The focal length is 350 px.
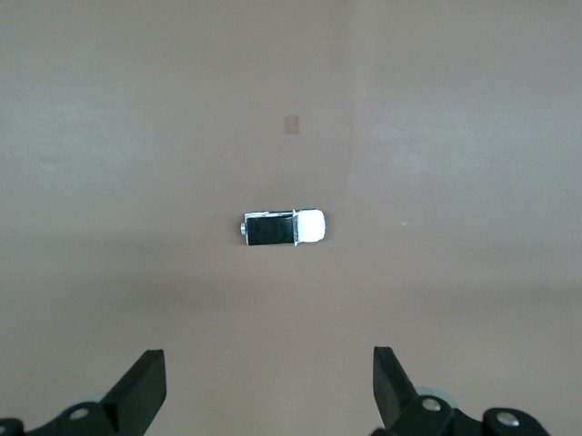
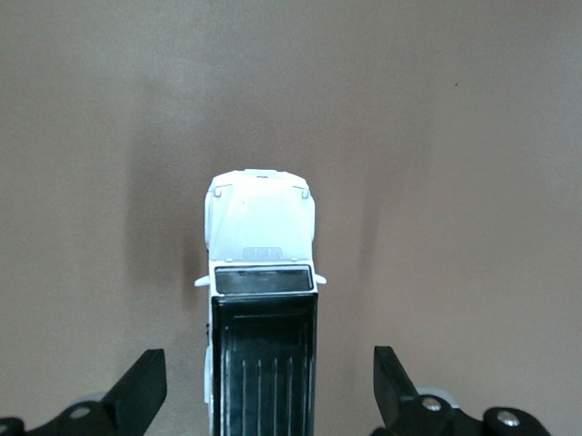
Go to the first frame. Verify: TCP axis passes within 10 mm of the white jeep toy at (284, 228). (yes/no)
no
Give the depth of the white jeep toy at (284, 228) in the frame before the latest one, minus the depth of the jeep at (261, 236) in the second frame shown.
379 mm
